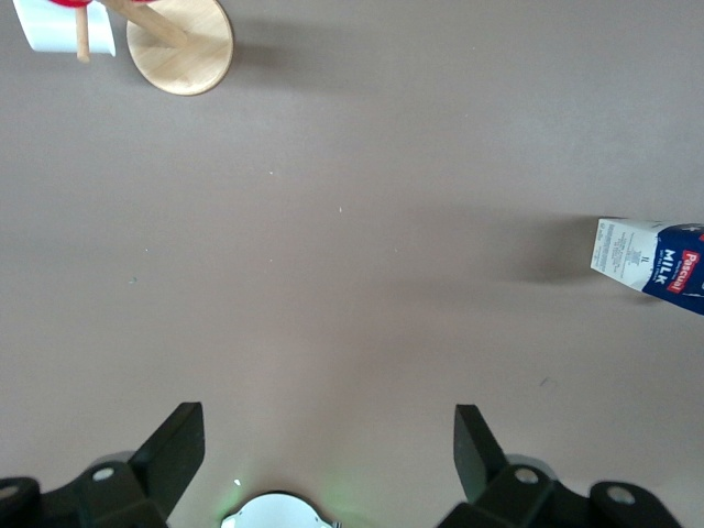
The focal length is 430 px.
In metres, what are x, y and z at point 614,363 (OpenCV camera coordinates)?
(0.392, 0.144, 0.641)

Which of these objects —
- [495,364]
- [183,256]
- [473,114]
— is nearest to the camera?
[473,114]

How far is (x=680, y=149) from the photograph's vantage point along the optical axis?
0.558m

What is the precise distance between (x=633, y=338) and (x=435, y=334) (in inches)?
11.70

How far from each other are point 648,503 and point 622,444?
72.8 cm

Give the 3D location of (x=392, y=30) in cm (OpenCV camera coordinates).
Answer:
(4.5, -29.2, 51.8)

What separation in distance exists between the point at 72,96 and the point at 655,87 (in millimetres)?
740

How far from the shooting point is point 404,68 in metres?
0.529

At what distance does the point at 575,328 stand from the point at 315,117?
0.477m

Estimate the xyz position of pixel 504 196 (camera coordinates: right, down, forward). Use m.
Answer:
(0.200, -0.097, 0.573)

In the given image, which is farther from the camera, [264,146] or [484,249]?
[484,249]

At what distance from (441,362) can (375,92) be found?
39.0 centimetres

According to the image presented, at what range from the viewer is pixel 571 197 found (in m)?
0.574

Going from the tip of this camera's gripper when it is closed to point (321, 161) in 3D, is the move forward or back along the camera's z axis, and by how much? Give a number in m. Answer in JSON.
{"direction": "forward", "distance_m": 0.394}

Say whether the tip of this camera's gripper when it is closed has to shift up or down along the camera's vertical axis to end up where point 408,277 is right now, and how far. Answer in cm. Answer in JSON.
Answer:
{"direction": "up", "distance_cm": 5.0}

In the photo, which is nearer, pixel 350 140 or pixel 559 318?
pixel 350 140

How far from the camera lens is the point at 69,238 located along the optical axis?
1.913 ft

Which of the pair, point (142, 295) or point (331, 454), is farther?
point (331, 454)

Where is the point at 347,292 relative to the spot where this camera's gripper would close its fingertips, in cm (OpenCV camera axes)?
(-0.2, -2.9, 44.3)

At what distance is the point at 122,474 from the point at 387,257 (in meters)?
0.504

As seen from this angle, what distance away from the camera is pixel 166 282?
60.1 centimetres

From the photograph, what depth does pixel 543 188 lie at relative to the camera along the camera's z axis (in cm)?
57.1

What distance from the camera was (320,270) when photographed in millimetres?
598

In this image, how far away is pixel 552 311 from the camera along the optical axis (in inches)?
24.31

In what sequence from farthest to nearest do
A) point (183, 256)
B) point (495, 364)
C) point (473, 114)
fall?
point (495, 364) → point (183, 256) → point (473, 114)

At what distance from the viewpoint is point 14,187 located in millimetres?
564

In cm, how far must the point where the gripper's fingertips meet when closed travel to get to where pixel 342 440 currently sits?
55.0
